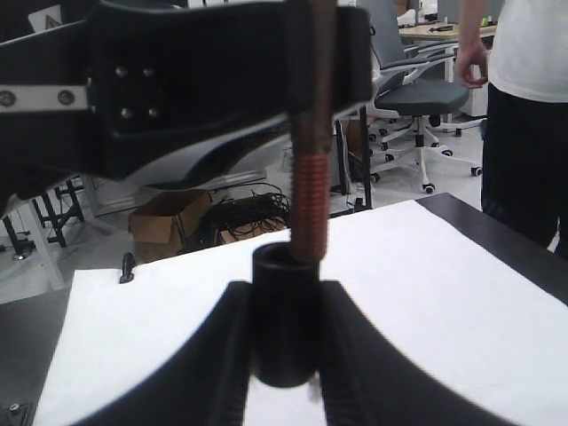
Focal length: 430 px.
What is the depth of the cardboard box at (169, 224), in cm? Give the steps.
True span ≈ 34.2 cm
Edge pixels: (132, 233), (203, 216)
Apparent span = √((203 − 132)² + (233 − 216)²) = 73 px
Depth = focal length × true span ÷ apparent span = 430 × 34.2 ÷ 73 = 201.5 cm
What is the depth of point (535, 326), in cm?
47.9
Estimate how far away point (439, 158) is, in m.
2.727
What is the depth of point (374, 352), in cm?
8.2
